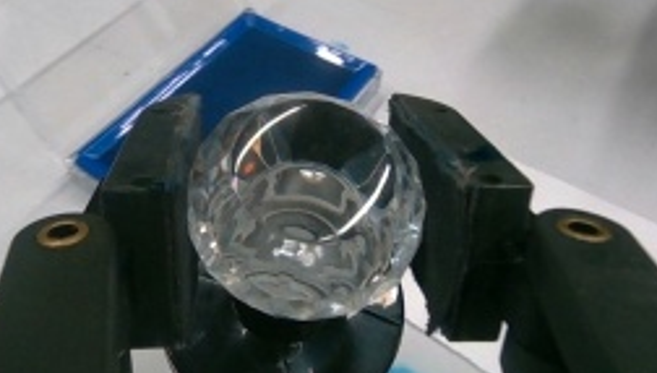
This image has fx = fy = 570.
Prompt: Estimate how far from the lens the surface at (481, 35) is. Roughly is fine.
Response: 34 centimetres

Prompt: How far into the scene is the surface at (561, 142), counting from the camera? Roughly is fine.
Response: 29 centimetres

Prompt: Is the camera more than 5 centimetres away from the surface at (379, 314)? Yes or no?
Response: yes

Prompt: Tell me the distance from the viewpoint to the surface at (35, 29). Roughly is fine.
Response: 22 centimetres

